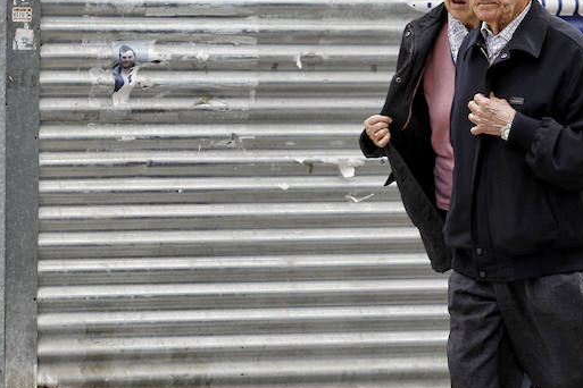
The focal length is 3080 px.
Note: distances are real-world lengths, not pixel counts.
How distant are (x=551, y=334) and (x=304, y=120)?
3604 mm

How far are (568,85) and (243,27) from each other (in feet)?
11.5

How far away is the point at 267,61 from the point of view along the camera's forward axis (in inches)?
518

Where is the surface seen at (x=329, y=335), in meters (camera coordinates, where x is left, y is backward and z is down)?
(-0.16, -13.31, 0.61)

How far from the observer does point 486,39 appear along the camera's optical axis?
10167mm

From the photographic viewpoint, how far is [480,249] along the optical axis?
998 cm

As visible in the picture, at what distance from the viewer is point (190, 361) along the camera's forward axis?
514 inches

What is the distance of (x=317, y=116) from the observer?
13285 millimetres

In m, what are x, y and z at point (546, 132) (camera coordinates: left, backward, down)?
(-0.79, -9.58, -0.19)

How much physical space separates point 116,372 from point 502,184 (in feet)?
11.5

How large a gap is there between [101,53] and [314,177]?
110 cm

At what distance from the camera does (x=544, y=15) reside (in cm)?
1004

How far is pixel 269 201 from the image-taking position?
1320 cm

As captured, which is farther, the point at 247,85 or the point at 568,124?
the point at 247,85

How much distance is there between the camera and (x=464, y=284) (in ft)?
33.7

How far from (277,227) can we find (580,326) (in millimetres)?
3541

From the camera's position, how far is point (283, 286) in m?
13.2

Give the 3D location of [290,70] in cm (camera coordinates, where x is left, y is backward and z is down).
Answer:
(0, -1320, -53)

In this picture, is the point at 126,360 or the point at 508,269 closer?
the point at 508,269

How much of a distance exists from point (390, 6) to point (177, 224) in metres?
1.34

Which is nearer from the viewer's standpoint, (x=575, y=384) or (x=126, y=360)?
(x=575, y=384)
